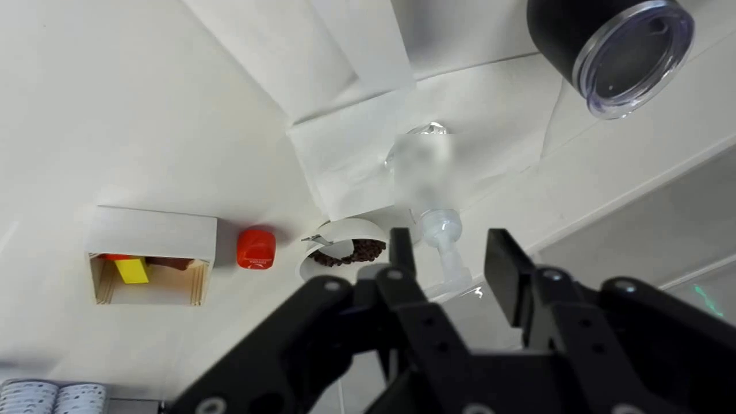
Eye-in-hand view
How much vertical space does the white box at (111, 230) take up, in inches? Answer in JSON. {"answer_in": 2.2}
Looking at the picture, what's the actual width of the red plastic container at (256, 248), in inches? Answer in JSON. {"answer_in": 2.0}
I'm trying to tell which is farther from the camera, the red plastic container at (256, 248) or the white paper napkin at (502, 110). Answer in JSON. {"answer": "red plastic container"}
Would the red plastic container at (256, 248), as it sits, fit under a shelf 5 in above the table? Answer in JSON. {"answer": true}
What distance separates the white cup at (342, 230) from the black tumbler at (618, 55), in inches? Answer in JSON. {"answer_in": 14.3}
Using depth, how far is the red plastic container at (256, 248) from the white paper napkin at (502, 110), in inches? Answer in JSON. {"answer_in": 13.7}
